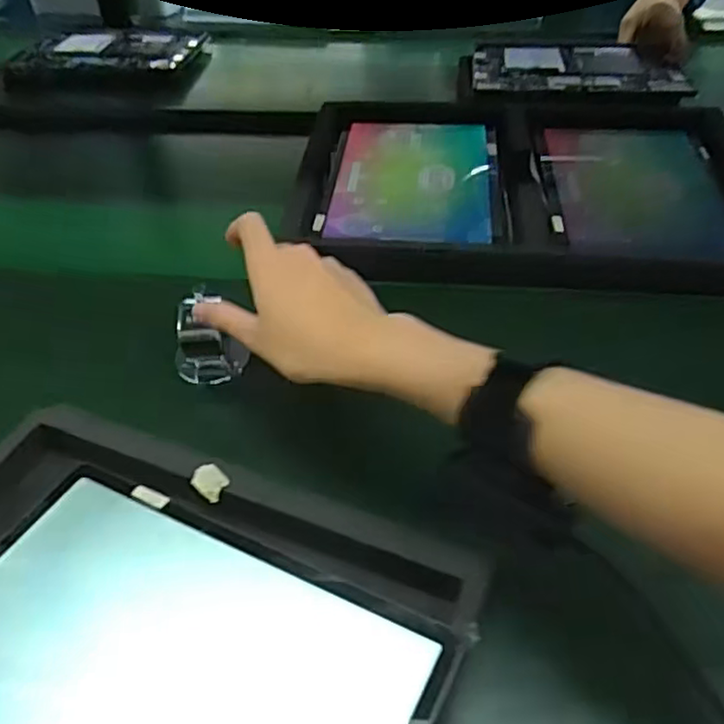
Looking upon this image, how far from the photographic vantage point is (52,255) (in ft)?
4.296

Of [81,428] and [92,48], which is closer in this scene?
[81,428]

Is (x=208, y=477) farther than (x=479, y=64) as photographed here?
No

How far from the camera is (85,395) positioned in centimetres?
75.1

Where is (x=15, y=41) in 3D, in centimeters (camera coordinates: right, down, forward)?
(-74.3, -68.5, 142.0)

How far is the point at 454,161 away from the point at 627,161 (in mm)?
181

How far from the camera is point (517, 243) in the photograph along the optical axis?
1.893ft

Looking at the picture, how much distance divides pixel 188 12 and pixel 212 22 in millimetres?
45

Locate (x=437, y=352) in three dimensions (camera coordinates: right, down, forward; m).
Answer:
(0.037, -0.005, 0.326)

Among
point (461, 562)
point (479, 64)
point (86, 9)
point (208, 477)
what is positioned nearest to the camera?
point (461, 562)

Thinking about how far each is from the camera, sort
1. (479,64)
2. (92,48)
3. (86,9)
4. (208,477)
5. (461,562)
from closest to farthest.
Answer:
(461,562) < (208,477) < (479,64) < (92,48) < (86,9)

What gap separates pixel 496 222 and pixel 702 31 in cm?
95.3

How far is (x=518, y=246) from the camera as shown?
22.67 inches

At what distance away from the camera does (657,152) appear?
703mm

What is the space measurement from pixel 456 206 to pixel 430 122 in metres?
0.206

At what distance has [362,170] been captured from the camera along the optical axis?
0.695 meters

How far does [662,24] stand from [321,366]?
2.962ft

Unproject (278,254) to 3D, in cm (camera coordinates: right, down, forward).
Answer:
(-4.9, -6.3, 39.1)

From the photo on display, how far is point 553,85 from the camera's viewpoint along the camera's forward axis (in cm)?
84.5

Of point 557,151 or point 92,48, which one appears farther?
point 92,48

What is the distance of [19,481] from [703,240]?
0.576 m

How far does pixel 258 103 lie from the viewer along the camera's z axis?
959 millimetres

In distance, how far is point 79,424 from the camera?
408 mm
